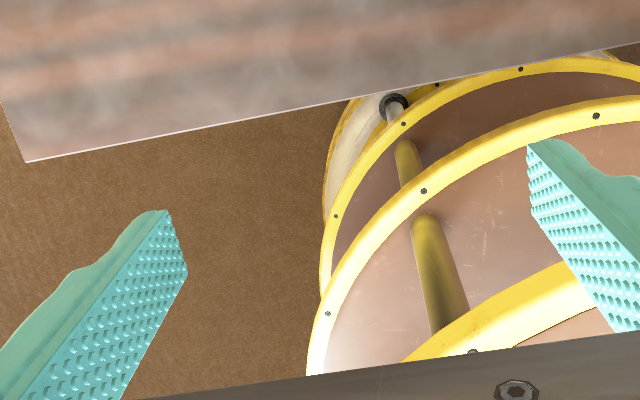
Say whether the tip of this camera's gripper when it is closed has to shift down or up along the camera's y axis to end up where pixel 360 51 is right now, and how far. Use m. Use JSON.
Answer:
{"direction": "up", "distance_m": 0.099}

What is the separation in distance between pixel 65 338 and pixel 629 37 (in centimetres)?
37.1

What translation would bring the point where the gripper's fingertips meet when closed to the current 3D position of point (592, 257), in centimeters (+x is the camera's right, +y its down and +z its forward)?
(5.1, 0.9, -5.5)

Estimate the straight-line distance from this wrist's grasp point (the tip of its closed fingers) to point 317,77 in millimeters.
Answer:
221

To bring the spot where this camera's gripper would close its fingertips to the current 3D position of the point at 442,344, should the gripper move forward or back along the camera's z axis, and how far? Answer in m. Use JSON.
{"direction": "forward", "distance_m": 0.113}

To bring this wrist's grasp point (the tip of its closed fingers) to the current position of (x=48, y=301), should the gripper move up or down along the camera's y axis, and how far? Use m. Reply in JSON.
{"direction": "down", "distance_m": 0.020}

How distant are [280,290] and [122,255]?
3.837ft

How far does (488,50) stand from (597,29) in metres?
0.067

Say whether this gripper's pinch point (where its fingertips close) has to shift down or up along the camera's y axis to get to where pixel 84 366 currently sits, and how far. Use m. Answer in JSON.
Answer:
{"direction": "down", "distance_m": 0.032}

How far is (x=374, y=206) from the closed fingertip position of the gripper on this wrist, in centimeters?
56.9

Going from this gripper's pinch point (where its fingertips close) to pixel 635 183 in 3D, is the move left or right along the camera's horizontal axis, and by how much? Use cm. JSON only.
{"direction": "right", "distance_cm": 6.2}

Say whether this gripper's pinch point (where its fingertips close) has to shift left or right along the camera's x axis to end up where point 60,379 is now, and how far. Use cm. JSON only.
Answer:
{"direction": "left", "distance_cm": 6.0}

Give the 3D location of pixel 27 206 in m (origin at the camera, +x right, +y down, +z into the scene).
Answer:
(-0.626, 0.014, 1.272)

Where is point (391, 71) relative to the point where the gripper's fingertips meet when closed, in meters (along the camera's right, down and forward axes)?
(0.038, -0.087, 0.200)

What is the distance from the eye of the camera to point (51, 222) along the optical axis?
128.2 centimetres

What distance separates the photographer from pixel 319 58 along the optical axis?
385 mm

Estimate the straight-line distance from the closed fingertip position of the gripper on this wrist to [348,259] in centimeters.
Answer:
34.5

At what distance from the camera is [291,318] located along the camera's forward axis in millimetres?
1338

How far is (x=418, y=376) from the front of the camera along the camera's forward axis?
2.80 inches

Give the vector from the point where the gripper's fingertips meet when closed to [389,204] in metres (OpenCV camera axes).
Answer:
(0.052, 0.000, 0.329)
